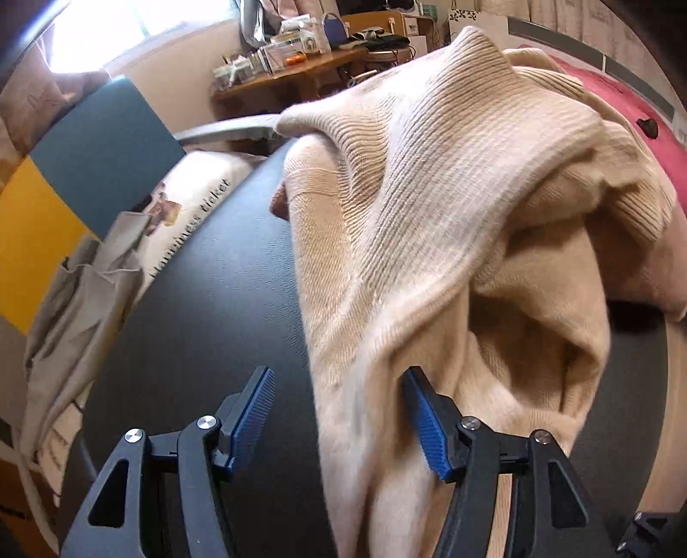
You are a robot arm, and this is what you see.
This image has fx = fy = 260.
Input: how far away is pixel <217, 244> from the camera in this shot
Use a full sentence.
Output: Pixel <217, 244> lies at roughly 10.5 inches from the camera.
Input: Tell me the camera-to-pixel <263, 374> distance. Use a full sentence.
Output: Along the camera's viewing axis, pixel <263, 374> is 4.3 inches out.
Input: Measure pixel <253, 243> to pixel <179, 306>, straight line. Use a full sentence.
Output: From pixel <253, 243> to pixel <179, 306> it is 3.9 inches.
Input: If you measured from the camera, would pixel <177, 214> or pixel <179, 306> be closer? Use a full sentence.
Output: Looking at pixel <177, 214> and pixel <179, 306>, the camera sits closer to pixel <179, 306>.
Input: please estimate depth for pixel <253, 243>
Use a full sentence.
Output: In camera coordinates, pixel <253, 243> has a depth of 9.9 inches.
